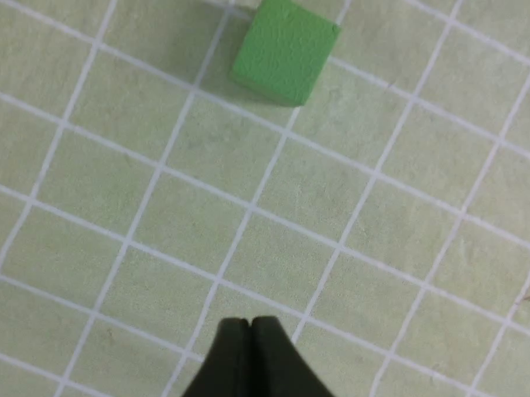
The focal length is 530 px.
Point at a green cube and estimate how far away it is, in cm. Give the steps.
Position in the image: (291, 37)
Opposite edges: (247, 33), (322, 69)
Span in pixels = √((322 − 247)² + (69 − 33)²) = 83 px
True span ≈ 3.4 cm
Depth = focal length × true span / span in pixels = 530 × 3.4 / 83 = 21.7 cm
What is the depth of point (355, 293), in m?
0.27
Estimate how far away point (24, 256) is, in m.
0.26
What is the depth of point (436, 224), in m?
0.27
